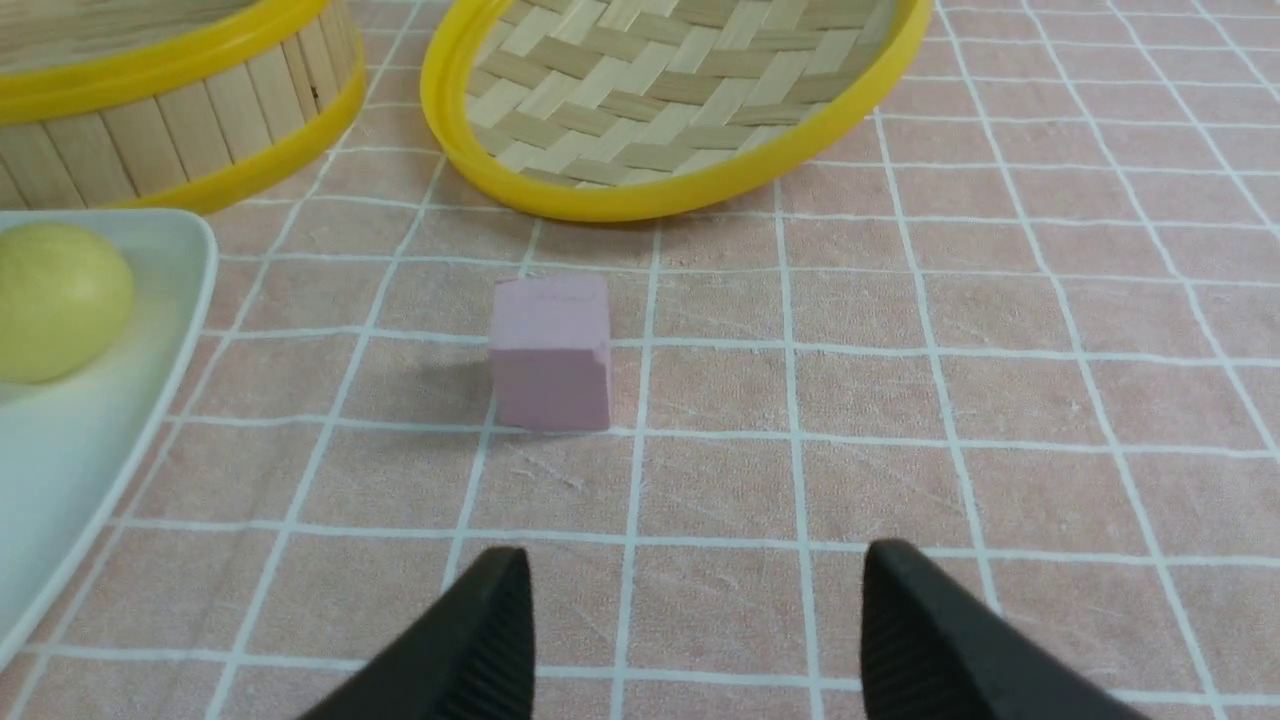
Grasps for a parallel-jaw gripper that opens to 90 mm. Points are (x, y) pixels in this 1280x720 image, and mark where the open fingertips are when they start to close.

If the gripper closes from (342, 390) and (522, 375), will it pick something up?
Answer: No

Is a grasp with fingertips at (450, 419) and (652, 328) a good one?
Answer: Yes

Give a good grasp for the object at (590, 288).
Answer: [[469, 376], [645, 372]]

